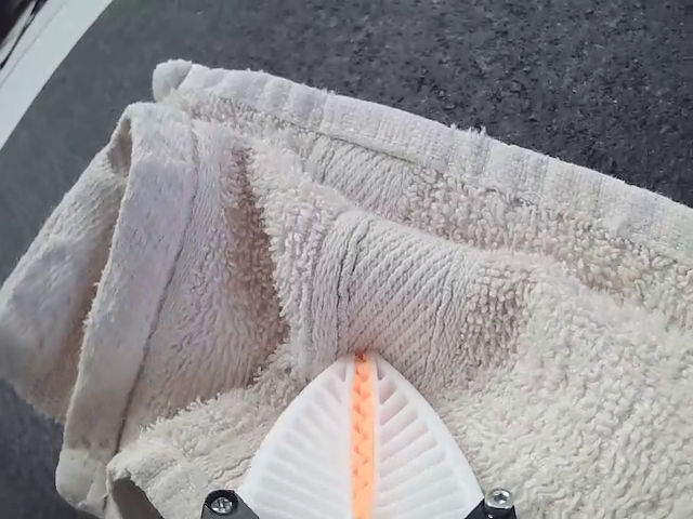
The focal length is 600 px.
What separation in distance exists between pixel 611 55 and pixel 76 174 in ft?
0.752

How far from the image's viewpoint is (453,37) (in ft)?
0.522

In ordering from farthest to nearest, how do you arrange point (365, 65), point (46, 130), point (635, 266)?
point (46, 130) > point (365, 65) > point (635, 266)

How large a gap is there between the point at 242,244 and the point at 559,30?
101mm

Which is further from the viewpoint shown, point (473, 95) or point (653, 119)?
point (473, 95)

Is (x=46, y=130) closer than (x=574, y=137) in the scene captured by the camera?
No

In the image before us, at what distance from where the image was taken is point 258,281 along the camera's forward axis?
135mm

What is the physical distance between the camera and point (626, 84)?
12.5cm

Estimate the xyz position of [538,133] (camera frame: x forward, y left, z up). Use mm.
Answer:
(133, -44, 33)

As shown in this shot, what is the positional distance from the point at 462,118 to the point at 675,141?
0.056 meters

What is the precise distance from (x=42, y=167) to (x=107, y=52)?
76 millimetres

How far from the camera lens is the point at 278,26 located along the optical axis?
0.680 ft

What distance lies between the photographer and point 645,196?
112 millimetres

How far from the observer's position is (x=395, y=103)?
6.30 inches

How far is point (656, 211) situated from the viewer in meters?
0.110

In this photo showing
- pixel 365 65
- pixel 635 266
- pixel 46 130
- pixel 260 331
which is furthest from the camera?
pixel 46 130

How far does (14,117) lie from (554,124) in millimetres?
379

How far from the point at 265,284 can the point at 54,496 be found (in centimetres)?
12.6

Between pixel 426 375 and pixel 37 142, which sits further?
pixel 37 142

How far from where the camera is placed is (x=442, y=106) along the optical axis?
0.496 feet

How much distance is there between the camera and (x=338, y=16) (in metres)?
0.190

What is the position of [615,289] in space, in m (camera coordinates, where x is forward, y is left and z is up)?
(0.114, -0.054, -0.004)

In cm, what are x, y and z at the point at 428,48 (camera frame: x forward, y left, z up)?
(16.2, -2.1, 6.6)
